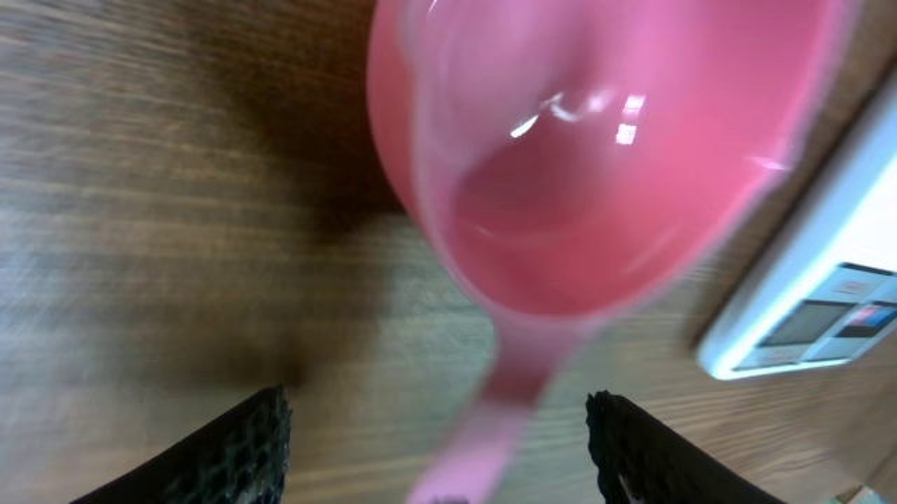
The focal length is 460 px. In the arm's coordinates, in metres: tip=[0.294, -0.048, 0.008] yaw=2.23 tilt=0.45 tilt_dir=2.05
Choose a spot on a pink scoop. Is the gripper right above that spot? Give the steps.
Pink scoop: pixel (590, 121)
Spot straight below the gripper: (407, 346)
Gap right in the image ≈ 0.039 m
Gap up in the image ≈ 0.053 m
Image right, in the arm's axes = (cos(yaw), sin(yaw)) = (cos(2.23), sin(2.23)) = (-0.612, 0.790)
Image up, in the arm's axes = (-sin(yaw), cos(yaw)) = (-0.790, -0.612)
Move = gap right * image right + gap up * image up = 0.039 * (-0.612, 0.790) + 0.053 * (-0.790, -0.612) = (-0.066, -0.002) m
Goal = tip + move = (0.294, -0.048) + (-0.066, -0.002) = (0.228, -0.050) m
Length of the move = sqrt((-0.066)^2 + (-0.002)^2) = 0.066 m
Lined up (within 0.02 m)? 0.066 >= 0.02, so no
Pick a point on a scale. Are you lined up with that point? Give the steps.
Scale: pixel (808, 314)
Spot straight below the gripper: (407, 346)
Gap right in the image ≈ 0.155 m
Gap up in the image ≈ -0.029 m, ignoring height (the point only appears above the landing spot because of the viewpoint)
Image right, in the arm's axes = (cos(yaw), sin(yaw)) = (cos(2.23), sin(2.23)) = (-0.612, 0.790)
Image up, in the arm's axes = (-sin(yaw), cos(yaw)) = (-0.790, -0.612)
Move = gap right * image right + gap up * image up = 0.155 * (-0.612, 0.790) + (-0.029) * (-0.790, -0.612) = (-0.072, 0.140) m
Goal = tip + move = (0.294, -0.048) + (-0.072, 0.140) = (0.222, 0.092) m
Length of the move = sqrt((-0.072)^2 + 0.140^2) = 0.157 m
Lined up (within 0.02 m)? 0.157 >= 0.02, so no
